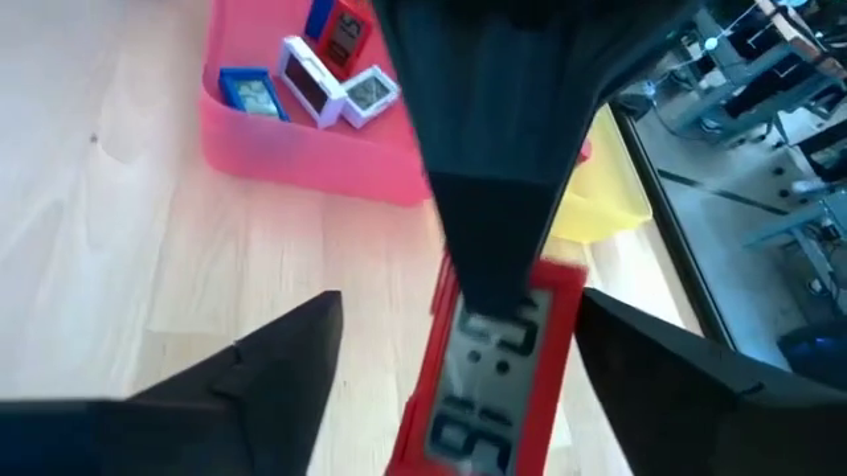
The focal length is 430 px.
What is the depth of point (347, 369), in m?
0.26
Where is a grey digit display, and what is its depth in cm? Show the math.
Position in the image: (490, 362)
Edges: (443, 369), (531, 387)
Size in the image = sqrt((531 - 443)^2 + (387 - 369)^2) = 90 px
Real size: about 1.9 cm
Depth = focal length * real size / size in the image = 430 * 1.9 / 90 = 9.1 cm
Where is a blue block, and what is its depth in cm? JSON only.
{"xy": [315, 27], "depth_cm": 37.2}
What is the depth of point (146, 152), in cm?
26.3
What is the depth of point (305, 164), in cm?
28.0
